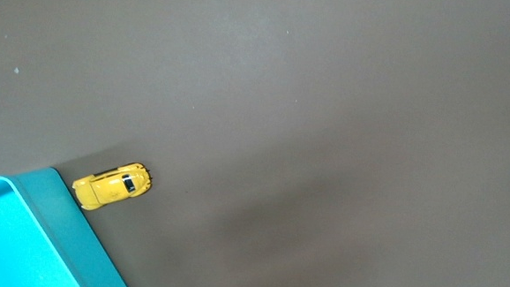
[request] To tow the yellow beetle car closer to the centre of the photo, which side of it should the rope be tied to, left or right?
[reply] right
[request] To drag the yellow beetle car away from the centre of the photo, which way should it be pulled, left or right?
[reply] left
